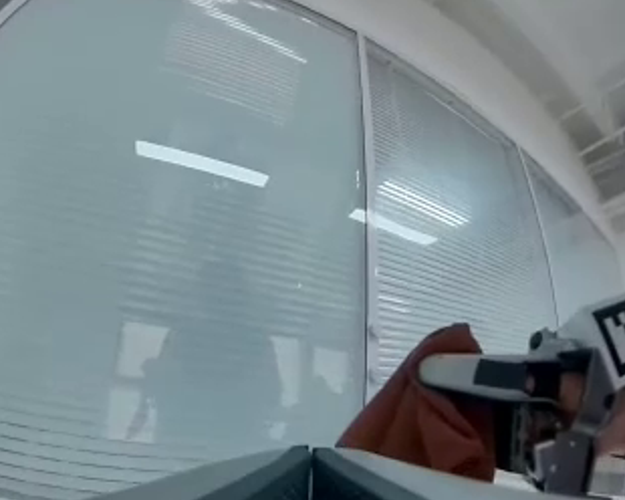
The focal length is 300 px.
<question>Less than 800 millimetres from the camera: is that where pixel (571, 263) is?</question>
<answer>No.</answer>
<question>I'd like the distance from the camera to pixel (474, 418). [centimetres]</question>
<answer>20.2 centimetres.</answer>
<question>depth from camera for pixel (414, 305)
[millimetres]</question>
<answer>754 millimetres.</answer>
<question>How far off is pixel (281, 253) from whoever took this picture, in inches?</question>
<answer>25.2 inches.</answer>
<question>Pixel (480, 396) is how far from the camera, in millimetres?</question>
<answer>194 millimetres.</answer>
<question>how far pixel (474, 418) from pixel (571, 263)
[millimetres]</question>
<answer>1870 millimetres.</answer>
